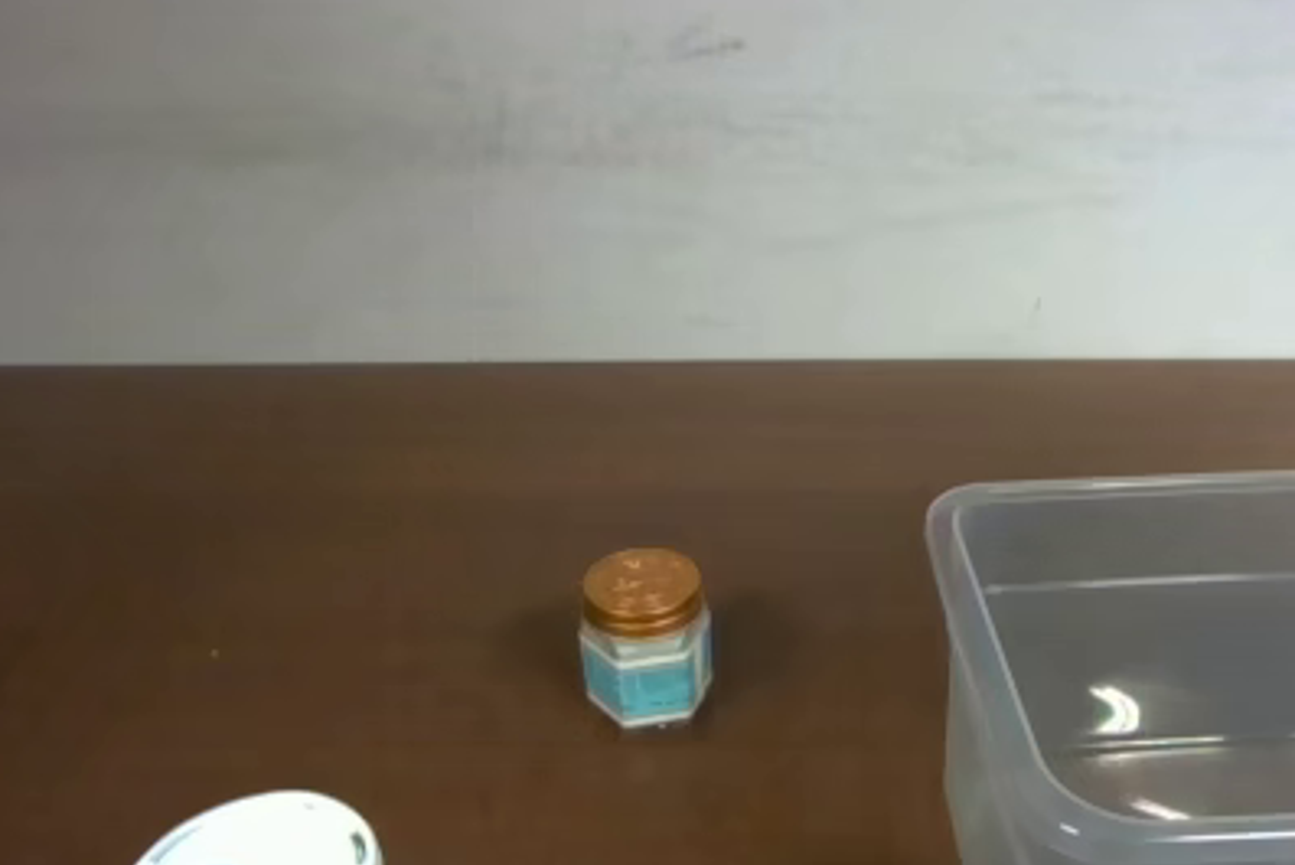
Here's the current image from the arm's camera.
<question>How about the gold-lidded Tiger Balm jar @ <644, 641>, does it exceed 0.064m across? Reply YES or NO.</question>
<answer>NO.</answer>
